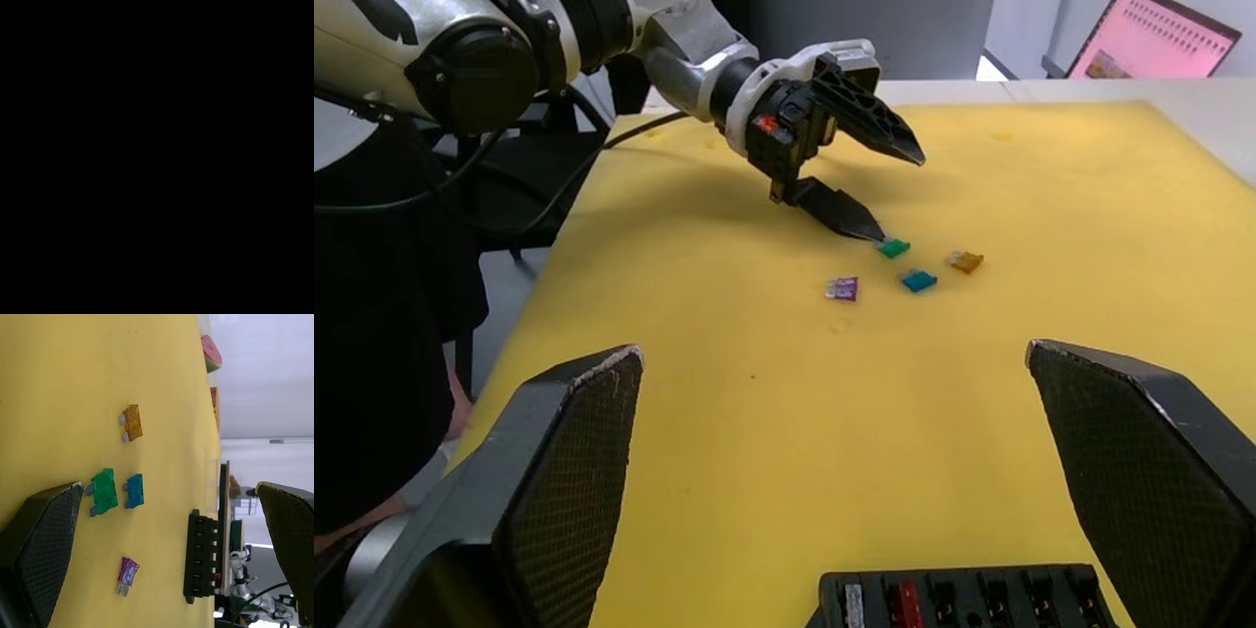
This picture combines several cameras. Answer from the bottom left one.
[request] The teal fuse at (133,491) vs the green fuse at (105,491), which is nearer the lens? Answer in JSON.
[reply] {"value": "green fuse"}
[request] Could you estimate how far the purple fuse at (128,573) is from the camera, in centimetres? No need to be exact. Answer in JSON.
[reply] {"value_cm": 14}
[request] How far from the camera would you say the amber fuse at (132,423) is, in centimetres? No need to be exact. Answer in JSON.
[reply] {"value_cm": 15}
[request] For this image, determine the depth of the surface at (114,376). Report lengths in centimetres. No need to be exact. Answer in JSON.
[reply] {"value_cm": 14}
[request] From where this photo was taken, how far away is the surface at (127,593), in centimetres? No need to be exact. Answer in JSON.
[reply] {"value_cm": 15}
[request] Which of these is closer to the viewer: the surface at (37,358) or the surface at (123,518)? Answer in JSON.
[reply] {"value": "surface at (37,358)"}
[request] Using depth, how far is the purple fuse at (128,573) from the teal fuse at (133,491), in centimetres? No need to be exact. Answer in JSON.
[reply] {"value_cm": 5}
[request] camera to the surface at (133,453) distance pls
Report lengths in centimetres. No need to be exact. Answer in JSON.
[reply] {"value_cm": 16}
